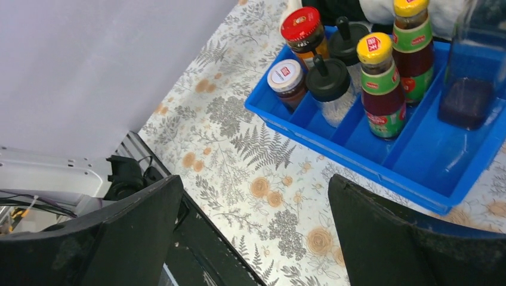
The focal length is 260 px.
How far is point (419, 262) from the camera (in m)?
0.07
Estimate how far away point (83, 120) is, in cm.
70.3
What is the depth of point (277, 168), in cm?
48.6
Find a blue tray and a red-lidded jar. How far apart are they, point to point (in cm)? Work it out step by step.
Blue tray: pixel (429, 164), depth ≈ 36.2 cm
Red-lidded jar: pixel (302, 30), depth ≈ 39.7 cm
Gap in the image plane ≈ 26.8 cm
Depth gap = 39.7 - 36.2 = 3.5 cm
Distance = sqrt(gap in the image plane^2 + depth gap^2) = sqrt(26.8^2 + 3.5^2) = 27.0 cm
